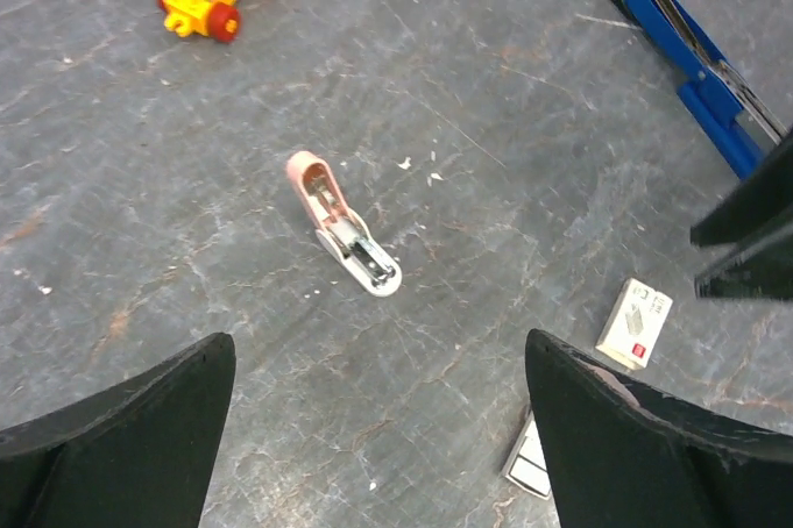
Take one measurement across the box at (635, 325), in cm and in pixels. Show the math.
Actual size: about 3.3 cm
Edge pixels: (611, 314), (658, 336)
Apparent size = sqrt((658 - 611)^2 + (336 - 314)^2) = 52 px
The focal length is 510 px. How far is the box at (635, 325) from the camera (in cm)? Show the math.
Depth = focal length * actual size / apparent size = 510 * 3.3 / 52 = 32.4 cm
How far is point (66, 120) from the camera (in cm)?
37.5
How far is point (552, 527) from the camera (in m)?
0.32
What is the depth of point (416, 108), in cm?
39.3
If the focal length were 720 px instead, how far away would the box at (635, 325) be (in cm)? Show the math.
Depth = focal length * actual size / apparent size = 720 * 3.3 / 52 = 45.7 cm
